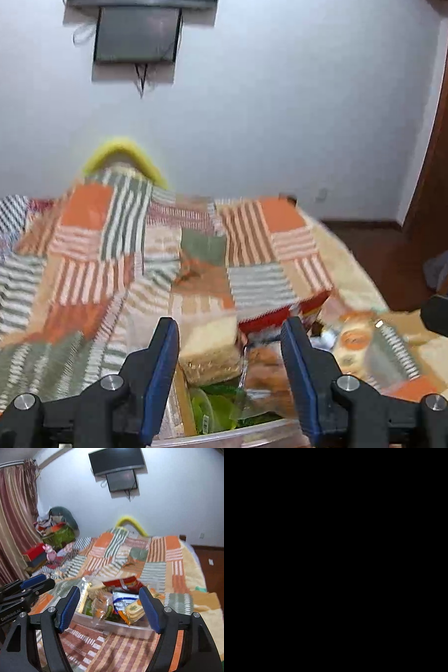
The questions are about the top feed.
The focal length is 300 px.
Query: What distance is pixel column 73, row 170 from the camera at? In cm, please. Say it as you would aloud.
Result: one hundred forty-six centimetres
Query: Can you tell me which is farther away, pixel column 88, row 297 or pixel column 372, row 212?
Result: pixel column 372, row 212
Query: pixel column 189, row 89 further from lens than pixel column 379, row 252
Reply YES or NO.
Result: NO
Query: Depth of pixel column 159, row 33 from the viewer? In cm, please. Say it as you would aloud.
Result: one hundred twenty centimetres
